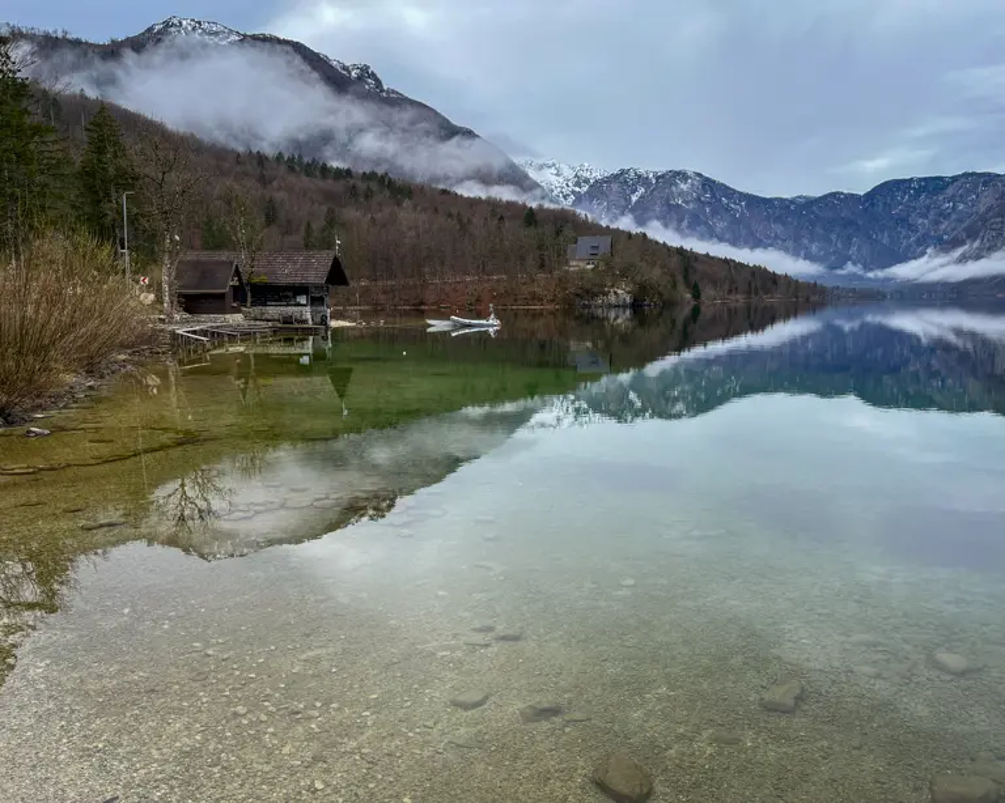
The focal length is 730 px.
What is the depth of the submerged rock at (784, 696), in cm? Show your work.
Edge pixels: (761, 697), (803, 697)
Real size ≈ 33.8 cm
Size in the image = 803 - 761 = 42 px
Depth = focal length · real size / size in the image = 730 · 33.8 / 42 = 587.5 cm
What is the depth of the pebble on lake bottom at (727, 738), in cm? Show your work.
Edge pixels: (708, 737), (742, 738)
Real size ≈ 24.1 cm
Size in the image = √((742 - 708)² + (738 - 737)²) = 34 px
Depth = focal length · real size / size in the image = 730 · 24.1 / 34 = 517.4 cm
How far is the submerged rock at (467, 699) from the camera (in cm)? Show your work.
Edge pixels: (450, 704), (489, 697)
Real size ≈ 31.1 cm
Size in the image = √((489 - 450)² + (704 - 697)²) = 40 px
Depth = focal length · real size / size in the image = 730 · 31.1 / 40 = 567.6 cm
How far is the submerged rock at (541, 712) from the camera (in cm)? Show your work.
Edge pixels: (519, 713), (562, 713)
Real size ≈ 32.7 cm
Size in the image = 562 - 519 = 43 px
Depth = focal length · real size / size in the image = 730 · 32.7 / 43 = 555.1 cm
